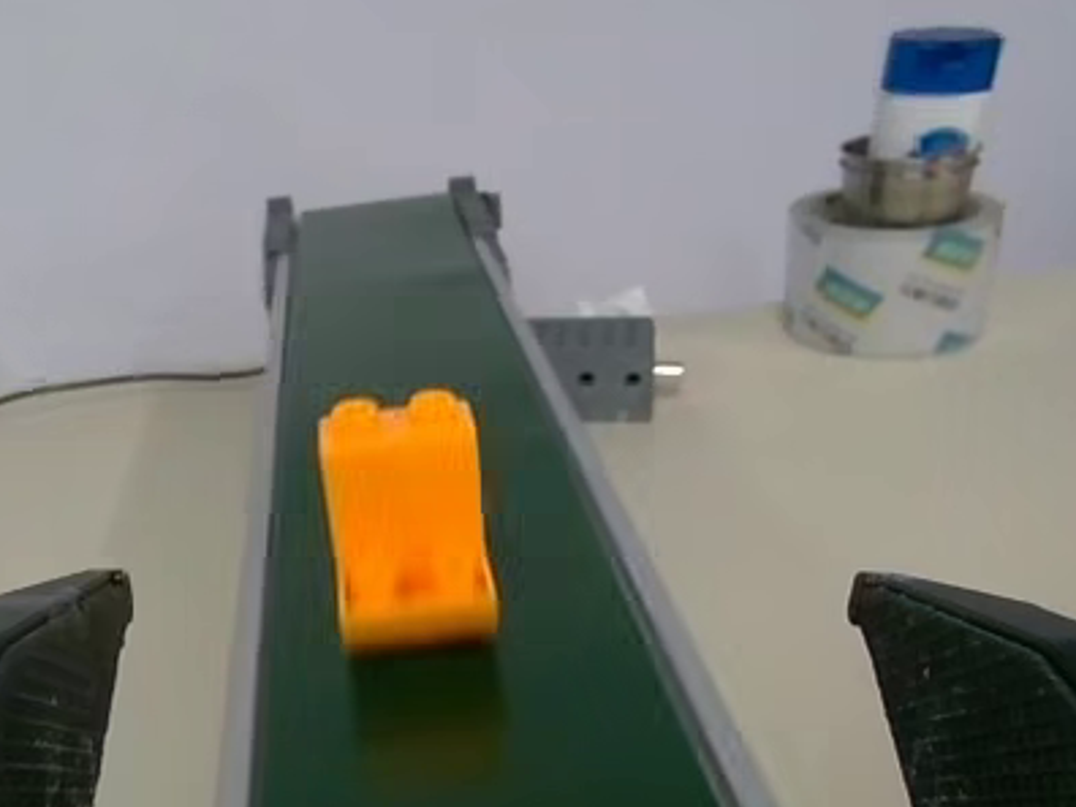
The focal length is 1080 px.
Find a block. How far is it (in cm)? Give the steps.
Pixel: (411, 525)
Endpoints: (395, 406), (420, 644)
Apparent size = √((420 - 395)² + (644 - 406)²) = 239 px
Physical size ≈ 4.6 cm
Depth = focal length × physical size / apparent size = 1080 × 4.6 / 239 = 20.8 cm
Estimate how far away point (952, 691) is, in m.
0.09
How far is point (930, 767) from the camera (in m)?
0.09
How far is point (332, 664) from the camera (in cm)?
20.7
